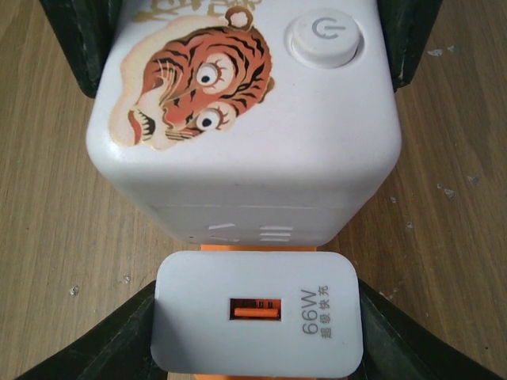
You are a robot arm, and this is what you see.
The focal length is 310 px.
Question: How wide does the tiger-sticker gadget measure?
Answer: 1.1 in

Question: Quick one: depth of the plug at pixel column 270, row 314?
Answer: 2.9 in

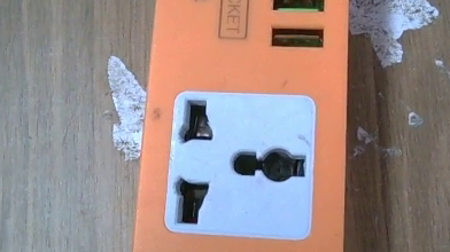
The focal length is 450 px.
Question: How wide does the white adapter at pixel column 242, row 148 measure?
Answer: 1.3 in

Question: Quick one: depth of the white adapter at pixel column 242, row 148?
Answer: 4.2 in

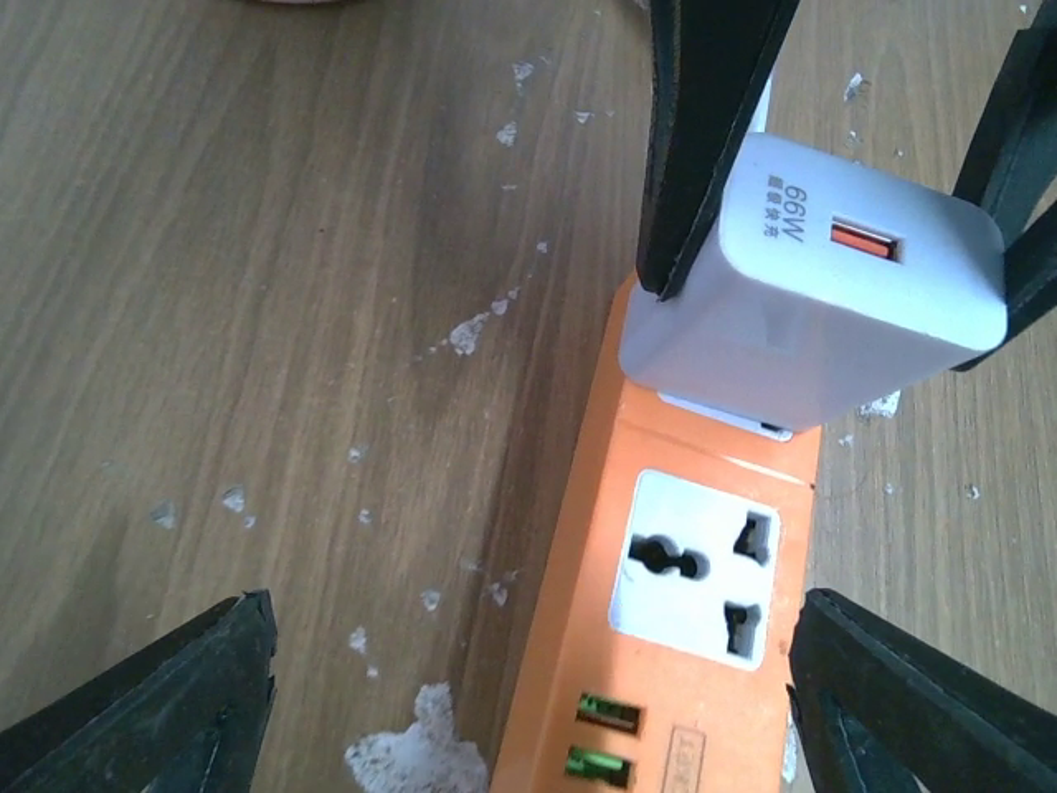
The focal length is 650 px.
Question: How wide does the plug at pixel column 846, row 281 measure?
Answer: 1.9 in

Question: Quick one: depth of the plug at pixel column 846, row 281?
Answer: 3.9 in

